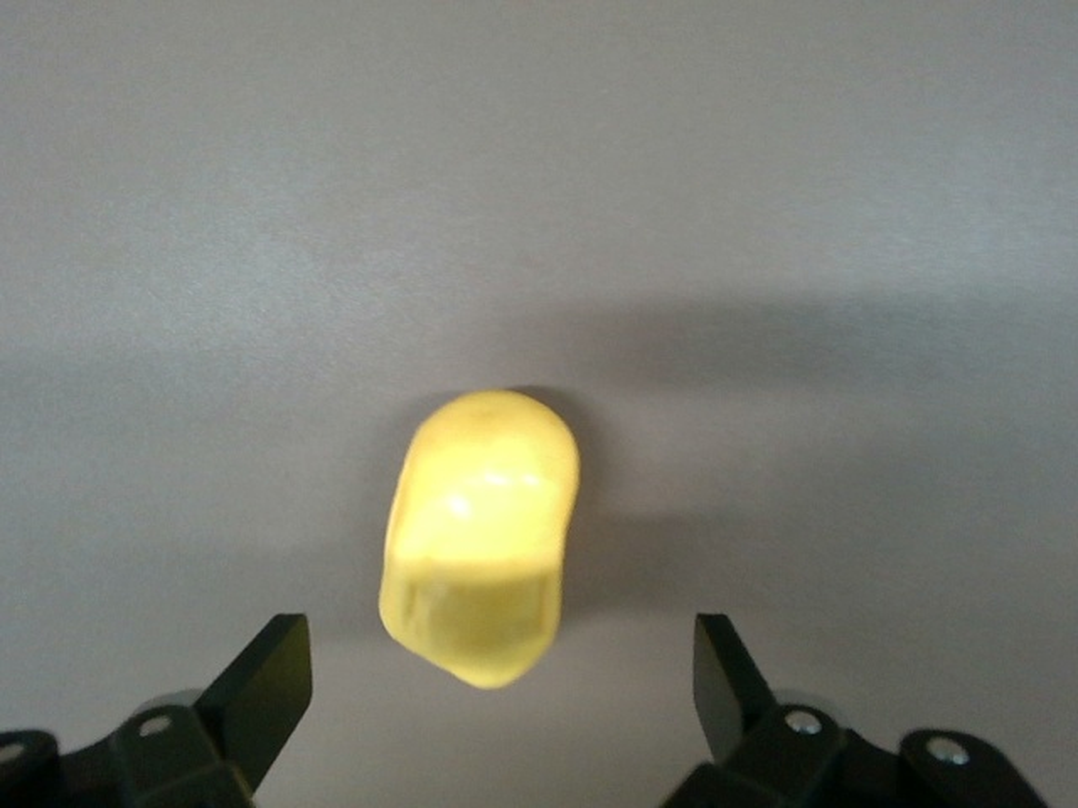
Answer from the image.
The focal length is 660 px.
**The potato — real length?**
Around 85 mm.

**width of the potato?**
Around 54 mm.

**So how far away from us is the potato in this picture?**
Around 185 mm.

